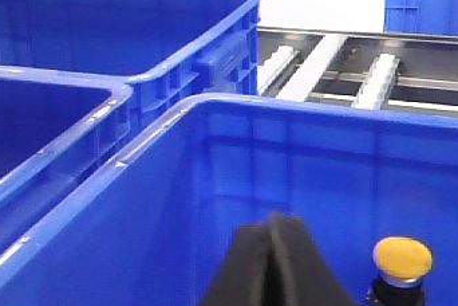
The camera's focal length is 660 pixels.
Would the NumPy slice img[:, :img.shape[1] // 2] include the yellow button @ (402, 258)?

No

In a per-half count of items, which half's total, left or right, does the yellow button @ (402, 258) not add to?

Left

